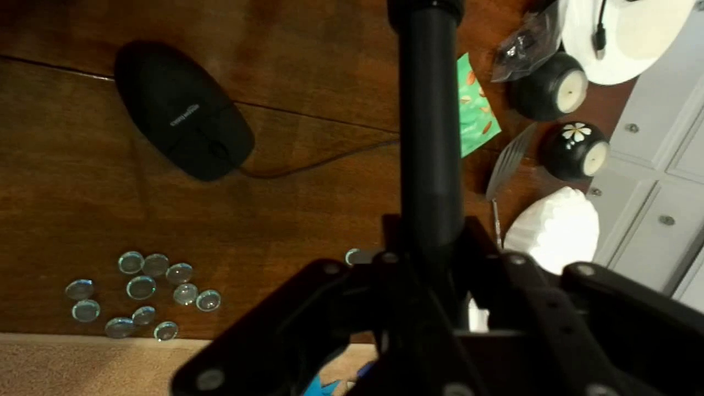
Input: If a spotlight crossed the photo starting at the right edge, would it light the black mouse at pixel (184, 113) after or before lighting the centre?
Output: after
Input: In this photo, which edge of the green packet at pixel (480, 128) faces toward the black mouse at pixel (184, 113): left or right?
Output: left
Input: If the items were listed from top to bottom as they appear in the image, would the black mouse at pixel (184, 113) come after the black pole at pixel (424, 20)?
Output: yes
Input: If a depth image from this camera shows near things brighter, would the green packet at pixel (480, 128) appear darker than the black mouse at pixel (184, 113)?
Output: yes
